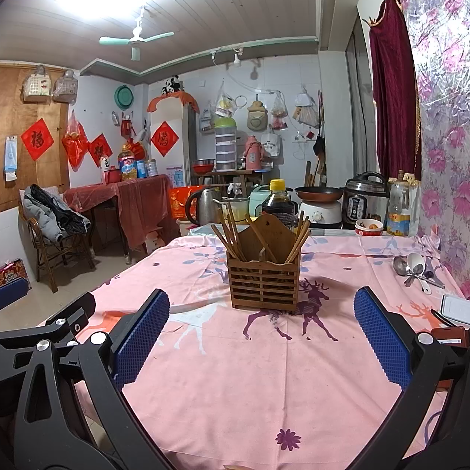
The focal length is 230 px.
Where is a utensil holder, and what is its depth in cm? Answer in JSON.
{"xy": [263, 281], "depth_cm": 45.1}
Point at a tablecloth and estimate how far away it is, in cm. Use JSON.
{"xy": [246, 388], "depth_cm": 27.1}
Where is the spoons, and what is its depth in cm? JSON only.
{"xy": [415, 268], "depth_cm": 56.2}
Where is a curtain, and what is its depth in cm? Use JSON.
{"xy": [390, 96], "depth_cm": 92.7}
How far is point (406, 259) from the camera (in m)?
0.587
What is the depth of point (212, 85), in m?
2.509
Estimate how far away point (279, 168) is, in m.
2.653
